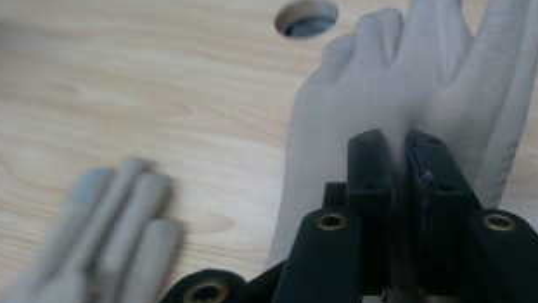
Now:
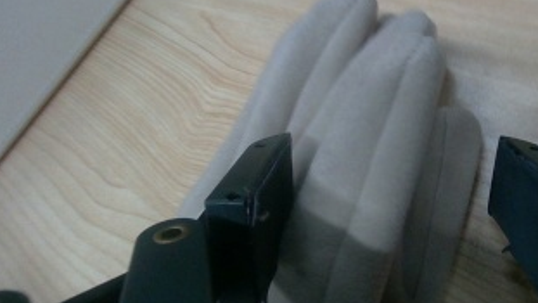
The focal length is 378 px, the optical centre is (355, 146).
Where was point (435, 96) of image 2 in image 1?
[150, 213]
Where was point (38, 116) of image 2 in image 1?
out of view
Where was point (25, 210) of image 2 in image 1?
out of view
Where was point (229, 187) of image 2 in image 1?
on the gripper
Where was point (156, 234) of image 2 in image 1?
on the gripper
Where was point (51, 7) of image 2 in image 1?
out of view
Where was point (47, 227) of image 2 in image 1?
out of view
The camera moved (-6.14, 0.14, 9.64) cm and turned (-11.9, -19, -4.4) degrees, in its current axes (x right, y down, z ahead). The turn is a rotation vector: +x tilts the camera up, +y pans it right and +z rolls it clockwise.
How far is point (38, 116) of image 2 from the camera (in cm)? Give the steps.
In image 1: out of view, so can't triangulate
Estimated depth ≈ 22.3 cm
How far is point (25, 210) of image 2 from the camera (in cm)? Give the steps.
In image 1: out of view, so can't triangulate
Estimated depth ≈ 19.1 cm
